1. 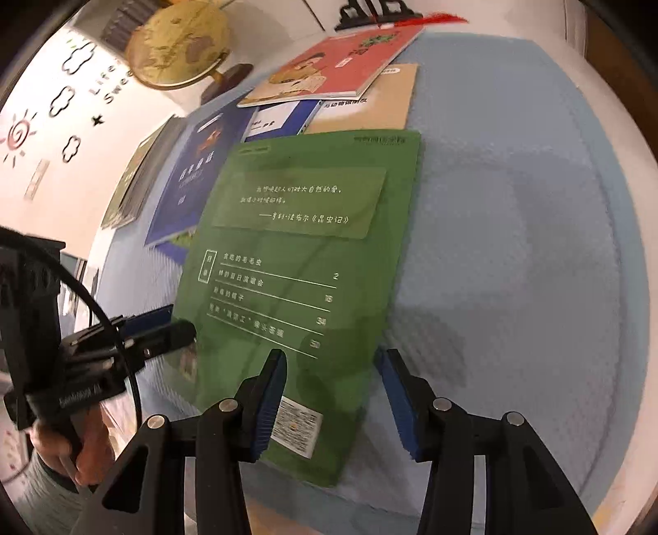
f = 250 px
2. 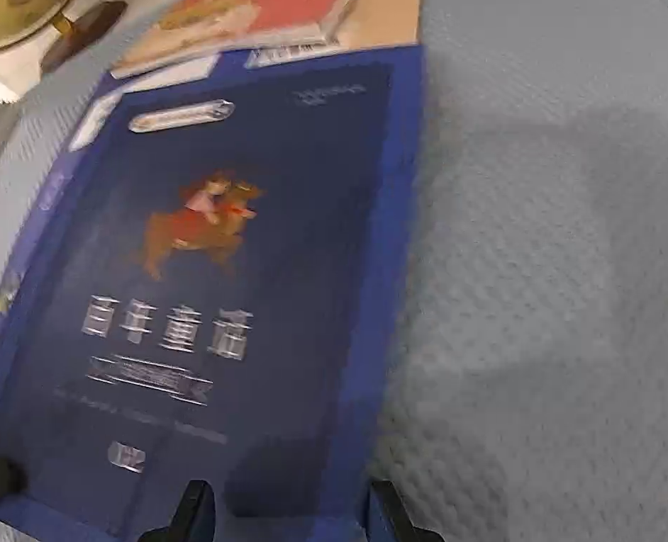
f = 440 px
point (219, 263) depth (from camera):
0.16 m.
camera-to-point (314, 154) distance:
0.17 m.
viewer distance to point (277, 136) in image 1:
0.19 m.
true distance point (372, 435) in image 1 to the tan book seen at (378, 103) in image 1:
0.23 m.
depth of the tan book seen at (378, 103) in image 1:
0.16 m.
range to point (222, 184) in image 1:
0.20 m.
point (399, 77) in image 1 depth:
0.16 m.
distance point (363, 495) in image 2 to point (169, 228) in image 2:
0.13 m.
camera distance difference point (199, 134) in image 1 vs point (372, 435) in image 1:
0.17 m.
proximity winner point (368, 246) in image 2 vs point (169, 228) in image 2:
Point (368, 246) in image 2.
